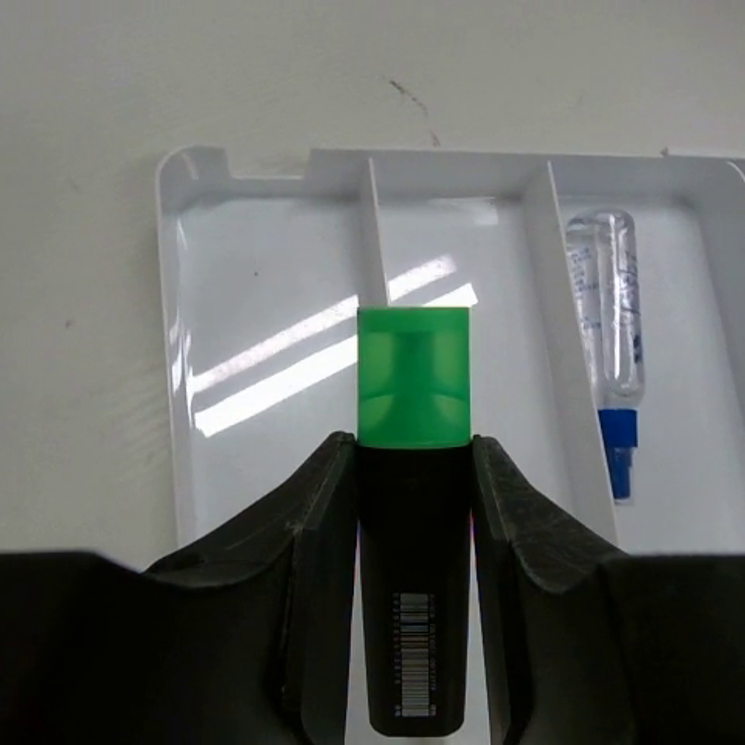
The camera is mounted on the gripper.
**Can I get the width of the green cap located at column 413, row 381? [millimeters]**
Around 25 millimeters across.

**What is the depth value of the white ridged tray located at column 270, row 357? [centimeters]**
Approximately 24 centimeters.

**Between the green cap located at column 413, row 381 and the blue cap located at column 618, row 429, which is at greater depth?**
The blue cap, it's more distant.

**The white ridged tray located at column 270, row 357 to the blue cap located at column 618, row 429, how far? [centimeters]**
Close to 15 centimeters.

